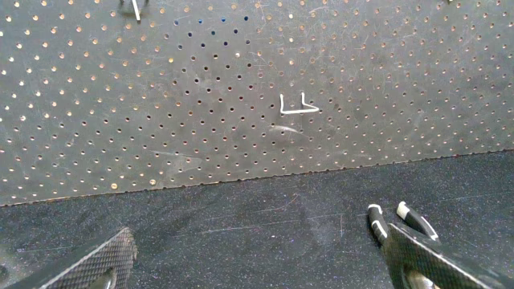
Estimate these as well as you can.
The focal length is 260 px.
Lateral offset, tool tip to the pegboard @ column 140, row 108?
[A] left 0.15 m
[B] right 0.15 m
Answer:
[A]
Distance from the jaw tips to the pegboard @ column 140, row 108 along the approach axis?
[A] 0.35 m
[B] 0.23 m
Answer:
[B]
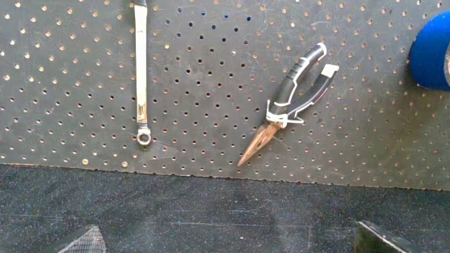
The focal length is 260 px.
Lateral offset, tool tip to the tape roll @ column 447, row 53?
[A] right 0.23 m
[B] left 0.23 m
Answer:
[A]
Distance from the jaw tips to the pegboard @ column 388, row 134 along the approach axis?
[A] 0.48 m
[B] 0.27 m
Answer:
[B]
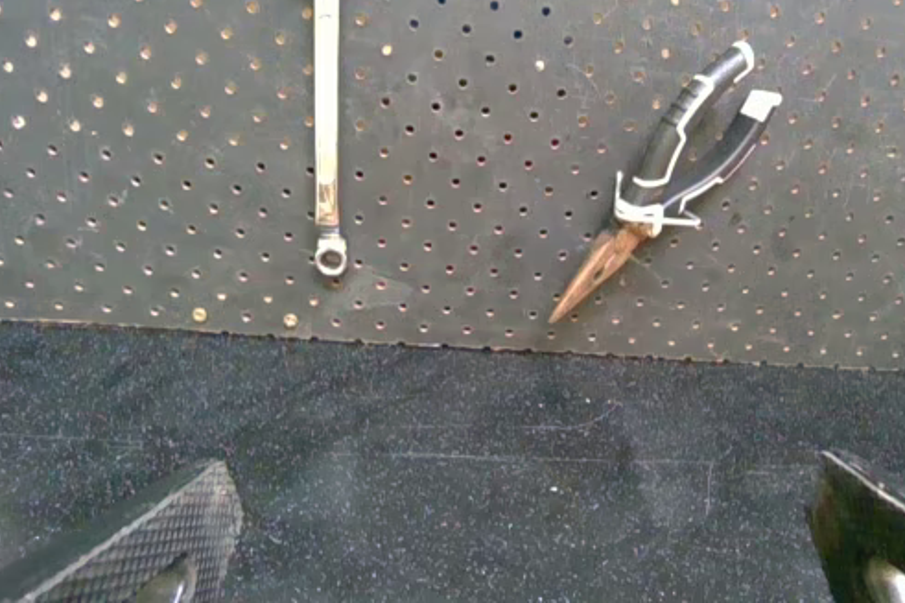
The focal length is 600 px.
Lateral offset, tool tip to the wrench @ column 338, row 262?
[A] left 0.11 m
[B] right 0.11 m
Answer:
[A]
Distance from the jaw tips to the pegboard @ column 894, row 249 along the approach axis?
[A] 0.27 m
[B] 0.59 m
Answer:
[A]
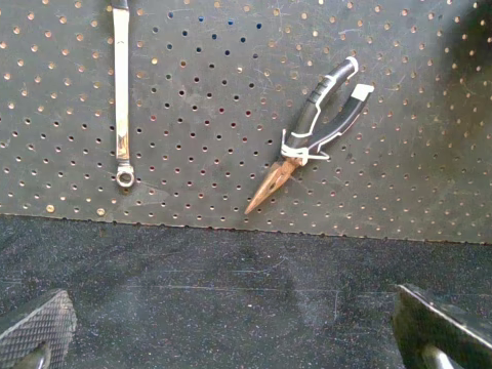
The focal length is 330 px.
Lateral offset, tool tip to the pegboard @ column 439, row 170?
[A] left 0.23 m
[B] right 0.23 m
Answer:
[B]
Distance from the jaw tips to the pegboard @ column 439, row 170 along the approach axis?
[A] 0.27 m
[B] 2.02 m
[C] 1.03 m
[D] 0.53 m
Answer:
[A]
